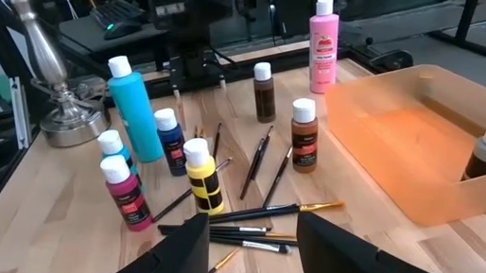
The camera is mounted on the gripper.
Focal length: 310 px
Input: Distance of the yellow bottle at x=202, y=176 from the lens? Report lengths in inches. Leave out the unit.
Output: 13.7
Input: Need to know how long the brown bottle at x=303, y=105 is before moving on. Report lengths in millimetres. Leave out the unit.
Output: 101
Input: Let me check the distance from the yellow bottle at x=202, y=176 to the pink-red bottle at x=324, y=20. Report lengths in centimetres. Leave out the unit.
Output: 37.4
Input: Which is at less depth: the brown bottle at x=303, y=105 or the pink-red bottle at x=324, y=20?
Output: brown bottle
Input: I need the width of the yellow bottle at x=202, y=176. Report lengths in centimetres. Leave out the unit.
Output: 3.3
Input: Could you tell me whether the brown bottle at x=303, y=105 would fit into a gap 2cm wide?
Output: no
